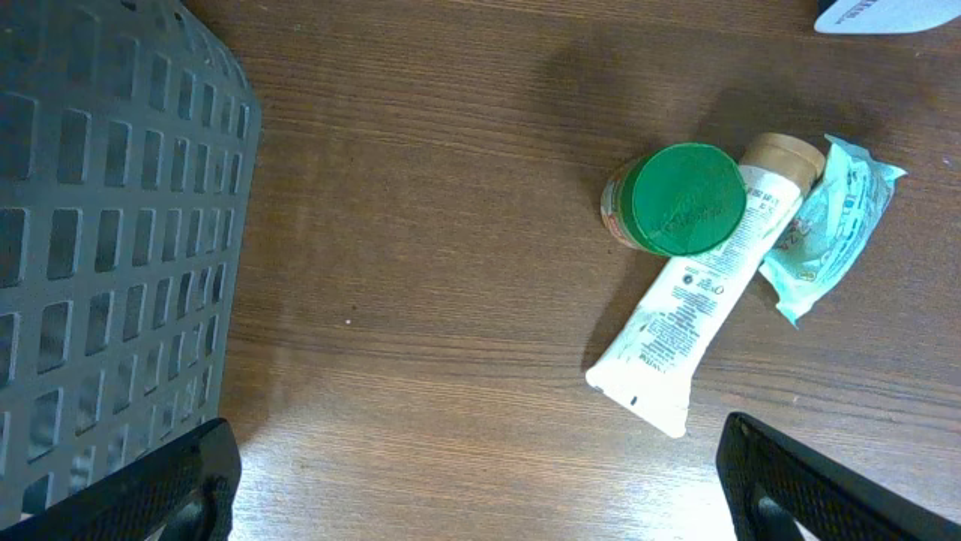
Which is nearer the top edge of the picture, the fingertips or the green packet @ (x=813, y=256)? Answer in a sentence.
The green packet @ (x=813, y=256) is nearer the top of the picture than the fingertips.
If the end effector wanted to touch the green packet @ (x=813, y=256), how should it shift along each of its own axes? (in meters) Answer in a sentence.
Go 0.22 m to the right, 0.06 m down and 0.22 m forward.
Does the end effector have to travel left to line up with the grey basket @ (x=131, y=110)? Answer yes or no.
yes
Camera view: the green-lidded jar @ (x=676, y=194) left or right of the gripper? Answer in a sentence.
The side of the gripper that the green-lidded jar @ (x=676, y=194) is on is the right.
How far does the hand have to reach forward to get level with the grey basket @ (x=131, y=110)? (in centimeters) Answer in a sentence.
The approach-axis offset between the TCP and the grey basket @ (x=131, y=110) is 14 cm.
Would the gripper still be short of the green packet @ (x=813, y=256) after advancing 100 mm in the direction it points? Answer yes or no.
yes
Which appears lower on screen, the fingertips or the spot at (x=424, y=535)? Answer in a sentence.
In the frame, the spot at (x=424, y=535) appears lower than the fingertips.
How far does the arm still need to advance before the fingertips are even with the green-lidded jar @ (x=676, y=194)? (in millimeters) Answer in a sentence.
The forward offset of the green-lidded jar @ (x=676, y=194) from the gripper's fingertips along the tool axis is 197 mm.
